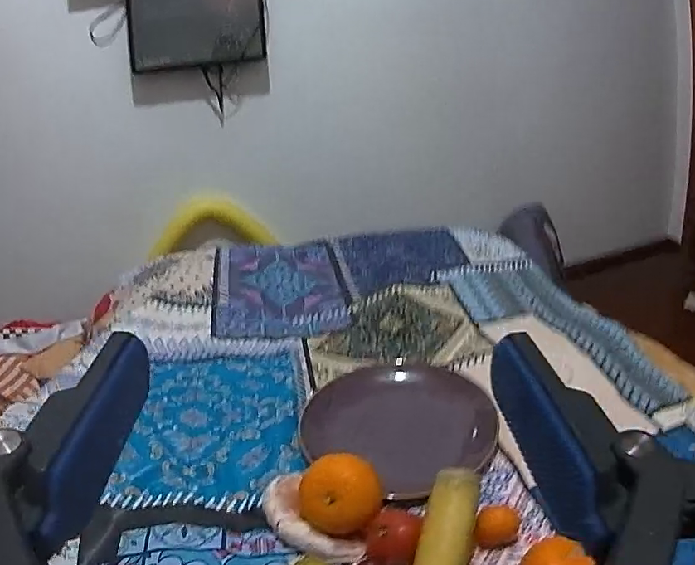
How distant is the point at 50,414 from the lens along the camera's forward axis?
8.8cm

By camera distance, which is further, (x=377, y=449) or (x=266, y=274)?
(x=266, y=274)

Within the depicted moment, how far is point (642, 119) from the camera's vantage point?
74.30 inches

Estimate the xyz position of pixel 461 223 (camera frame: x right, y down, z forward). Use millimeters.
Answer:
(411, -205, 1799)

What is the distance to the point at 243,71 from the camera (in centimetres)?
139.6

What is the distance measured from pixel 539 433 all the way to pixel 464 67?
169.4 cm

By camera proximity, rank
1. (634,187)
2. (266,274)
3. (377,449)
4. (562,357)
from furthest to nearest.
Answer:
(634,187) → (266,274) → (562,357) → (377,449)

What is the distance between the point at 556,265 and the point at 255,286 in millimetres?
1257

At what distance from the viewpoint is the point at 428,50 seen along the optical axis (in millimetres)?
1521

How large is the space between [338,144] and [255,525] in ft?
4.363

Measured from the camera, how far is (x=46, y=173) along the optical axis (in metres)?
1.333

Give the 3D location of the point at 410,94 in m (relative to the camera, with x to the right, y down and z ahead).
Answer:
(0.207, -0.602, 1.561)

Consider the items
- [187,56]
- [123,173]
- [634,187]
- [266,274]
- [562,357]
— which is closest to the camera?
[562,357]

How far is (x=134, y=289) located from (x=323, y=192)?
924 mm

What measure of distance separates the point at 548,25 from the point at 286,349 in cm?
160.6

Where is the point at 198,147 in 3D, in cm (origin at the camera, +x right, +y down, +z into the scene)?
(-44.6, -39.8, 144.5)

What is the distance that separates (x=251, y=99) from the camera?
143.5cm

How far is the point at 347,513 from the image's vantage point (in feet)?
1.194

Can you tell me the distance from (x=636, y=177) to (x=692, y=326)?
73.5 cm

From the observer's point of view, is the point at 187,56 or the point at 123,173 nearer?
the point at 187,56

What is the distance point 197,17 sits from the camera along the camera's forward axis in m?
1.230

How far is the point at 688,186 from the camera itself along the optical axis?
78.09 inches

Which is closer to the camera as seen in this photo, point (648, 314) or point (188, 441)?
point (188, 441)
